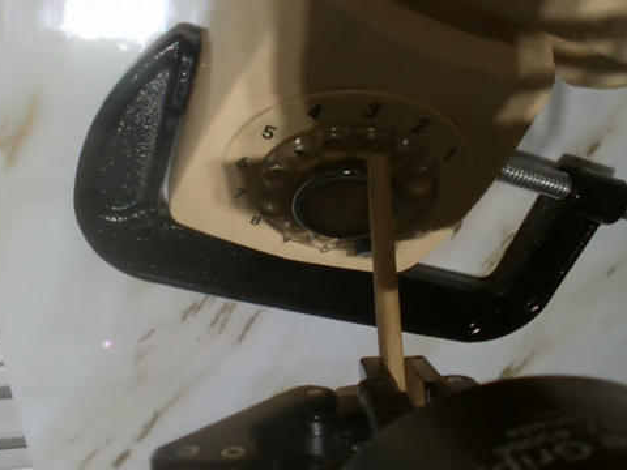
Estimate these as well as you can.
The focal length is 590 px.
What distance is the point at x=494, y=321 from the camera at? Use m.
0.395 m

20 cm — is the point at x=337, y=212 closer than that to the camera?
no

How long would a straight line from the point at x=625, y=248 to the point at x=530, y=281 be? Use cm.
7.3 cm

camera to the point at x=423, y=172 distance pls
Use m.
0.245 m

